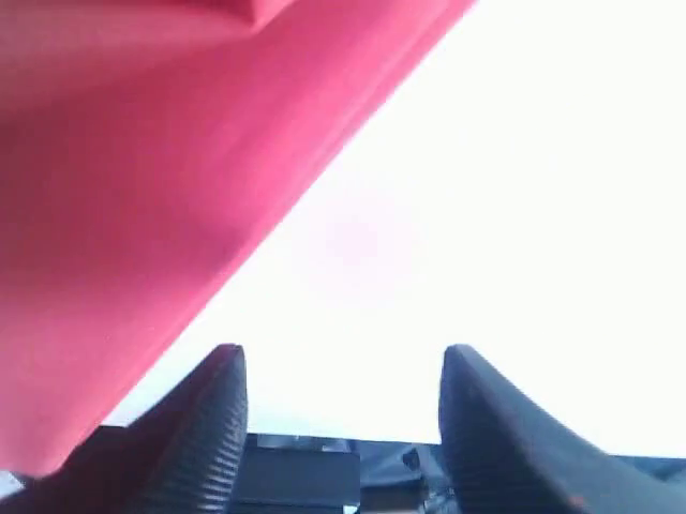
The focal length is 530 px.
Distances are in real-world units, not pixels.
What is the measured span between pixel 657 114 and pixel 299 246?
0.096m

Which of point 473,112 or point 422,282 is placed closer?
point 473,112

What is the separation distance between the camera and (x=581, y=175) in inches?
5.48

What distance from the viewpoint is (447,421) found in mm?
112

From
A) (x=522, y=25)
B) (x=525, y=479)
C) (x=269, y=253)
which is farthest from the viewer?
(x=269, y=253)

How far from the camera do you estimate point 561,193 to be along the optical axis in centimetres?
14.4

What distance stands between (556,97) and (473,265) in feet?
0.196

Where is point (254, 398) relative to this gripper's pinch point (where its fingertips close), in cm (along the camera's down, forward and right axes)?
(3.3, 9.7, -3.7)

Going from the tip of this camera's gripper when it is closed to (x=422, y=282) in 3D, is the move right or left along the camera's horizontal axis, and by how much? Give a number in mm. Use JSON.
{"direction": "right", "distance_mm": 25}

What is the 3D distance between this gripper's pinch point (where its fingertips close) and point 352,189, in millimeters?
49

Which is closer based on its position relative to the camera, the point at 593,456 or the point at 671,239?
the point at 593,456

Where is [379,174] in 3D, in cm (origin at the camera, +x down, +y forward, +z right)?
(-1.6, 13.3, 1.0)

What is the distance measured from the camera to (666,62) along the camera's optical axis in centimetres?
11.7

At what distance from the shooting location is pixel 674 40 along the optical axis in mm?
113

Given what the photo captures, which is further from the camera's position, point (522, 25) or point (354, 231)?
point (354, 231)

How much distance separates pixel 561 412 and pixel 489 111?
181 millimetres

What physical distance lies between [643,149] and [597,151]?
0.039 feet

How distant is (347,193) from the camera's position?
0.452 ft

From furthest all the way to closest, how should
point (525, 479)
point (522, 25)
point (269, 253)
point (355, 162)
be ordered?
point (269, 253), point (355, 162), point (522, 25), point (525, 479)

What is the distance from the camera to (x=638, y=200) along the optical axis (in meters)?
0.148

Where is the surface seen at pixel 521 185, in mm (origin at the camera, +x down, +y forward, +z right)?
(-14, 140, 48)

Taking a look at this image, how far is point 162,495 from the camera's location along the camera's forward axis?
0.067 meters

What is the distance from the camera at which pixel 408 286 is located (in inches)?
6.65

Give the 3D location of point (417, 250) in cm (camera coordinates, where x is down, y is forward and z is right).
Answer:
(0.4, 15.6, 2.3)

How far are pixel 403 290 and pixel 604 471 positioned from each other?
0.102 metres

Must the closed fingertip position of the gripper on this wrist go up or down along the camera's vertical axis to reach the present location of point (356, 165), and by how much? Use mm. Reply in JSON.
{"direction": "up", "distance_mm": 51}

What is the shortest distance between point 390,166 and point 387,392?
0.399ft
